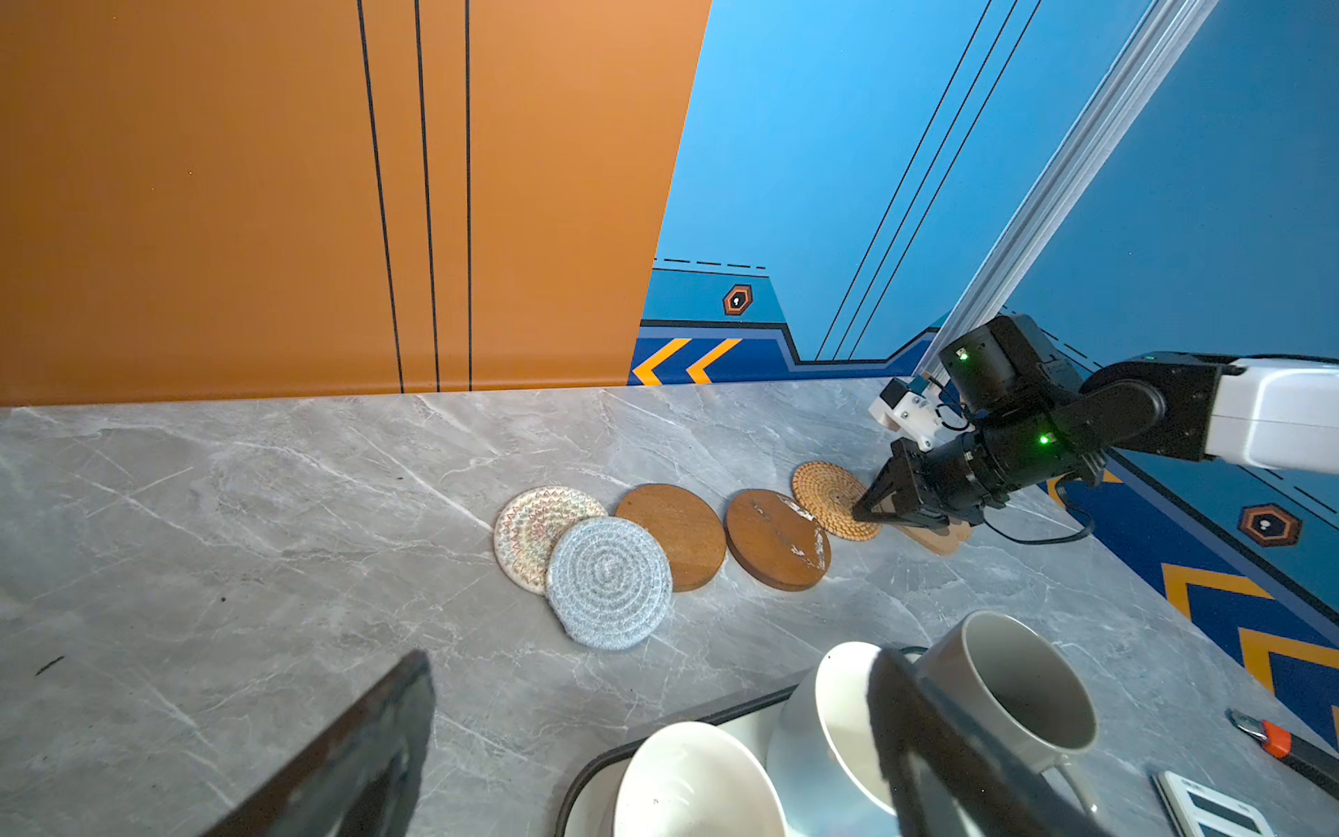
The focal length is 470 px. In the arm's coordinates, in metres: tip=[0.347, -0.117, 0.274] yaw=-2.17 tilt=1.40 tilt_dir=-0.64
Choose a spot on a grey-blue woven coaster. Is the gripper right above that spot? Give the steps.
Grey-blue woven coaster: at (611, 585)
Where the gripper would land: below the image
Error right in the image ≈ 0.026 m
Error up in the image ≈ 0.185 m
Image right, in the arm's axes = (cos(yaw), sin(yaw)) = (cos(-2.17), sin(-2.17)) = (-0.564, -0.826)
Image up, in the arm's axes = (-sin(yaw), cos(yaw)) = (0.826, -0.564)
Move = error right × image right + error up × image up = 0.026 × (-0.564, -0.826) + 0.185 × (0.826, -0.564) = (0.138, -0.126) m
Target = tip + move = (0.347, -0.117) + (0.138, -0.126) = (0.485, -0.243) m
Distance to move = √(0.138² + (-0.126)²) = 0.187 m
Lined up (within 0.02 m)? 0.187 ≥ 0.02, so no
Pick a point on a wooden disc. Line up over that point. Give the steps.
Wooden disc: at (774, 533)
Where the gripper would land: below the image
Error right in the image ≈ 0.187 m
Error up in the image ≈ 0.265 m
Image right, in the arm's axes = (cos(yaw), sin(yaw)) = (cos(-2.17), sin(-2.17)) = (-0.564, -0.826)
Image up, in the arm's axes = (-sin(yaw), cos(yaw)) = (0.826, -0.564)
Move = error right × image right + error up × image up = 0.187 × (-0.564, -0.826) + 0.265 × (0.826, -0.564) = (0.113, -0.304) m
Target = tip + move = (0.347, -0.117) + (0.113, -0.304) = (0.460, -0.421) m
Distance to move = √(0.113² + (-0.304)²) = 0.324 m
Lined up before moving (within 0.02 m)? 0.324 ≥ 0.02, so no
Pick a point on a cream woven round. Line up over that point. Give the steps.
Cream woven round: at (546, 510)
Where the gripper would land: below the image
Error right in the image ≈ -0.039 m
Error up in the image ≈ 0.253 m
Image right, in the arm's axes = (cos(yaw), sin(yaw)) = (cos(-2.17), sin(-2.17)) = (-0.564, -0.826)
Image up, in the arm's axes = (-sin(yaw), cos(yaw)) = (0.826, -0.564)
Move = error right × image right + error up × image up = -0.039 × (-0.564, -0.826) + 0.253 × (0.826, -0.564) = (0.231, -0.110) m
Target = tip + move = (0.347, -0.117) + (0.231, -0.110) = (0.578, -0.227) m
Distance to move = √(0.231² + (-0.110)²) = 0.256 m
Lined up before moving (within 0.02 m)? 0.256 ≥ 0.02, so no
